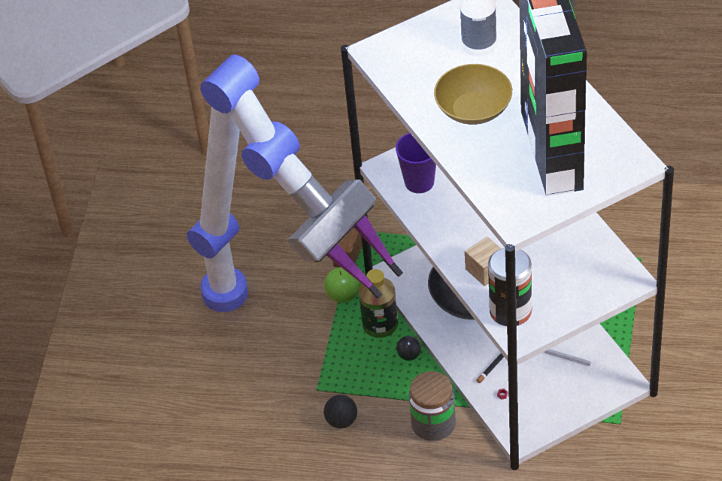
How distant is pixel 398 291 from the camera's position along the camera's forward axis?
138.96 inches

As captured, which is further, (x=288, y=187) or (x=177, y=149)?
(x=177, y=149)

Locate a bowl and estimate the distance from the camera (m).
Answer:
(473,93), 3.061 m

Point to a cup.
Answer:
(415, 164)

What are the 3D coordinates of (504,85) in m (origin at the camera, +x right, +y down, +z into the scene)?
(0.216, -0.234, 3.037)

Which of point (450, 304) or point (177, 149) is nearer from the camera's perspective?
point (450, 304)

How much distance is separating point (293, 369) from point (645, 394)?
0.60 meters

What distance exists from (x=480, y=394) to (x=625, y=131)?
23.57 inches

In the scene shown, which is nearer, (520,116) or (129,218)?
(520,116)

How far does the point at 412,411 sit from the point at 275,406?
0.831 feet

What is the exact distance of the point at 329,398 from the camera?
134.37 inches

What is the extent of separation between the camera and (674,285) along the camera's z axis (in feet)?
11.54

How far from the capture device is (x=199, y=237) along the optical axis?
11.185 feet

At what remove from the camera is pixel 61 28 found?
4.29 metres

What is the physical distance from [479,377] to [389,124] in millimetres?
1392

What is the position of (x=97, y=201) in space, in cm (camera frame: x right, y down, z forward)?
(-49.0, -7.3, 374.0)

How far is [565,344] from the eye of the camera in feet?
11.25

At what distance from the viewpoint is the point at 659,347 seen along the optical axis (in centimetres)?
326.1

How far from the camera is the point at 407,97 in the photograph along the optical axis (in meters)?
3.07
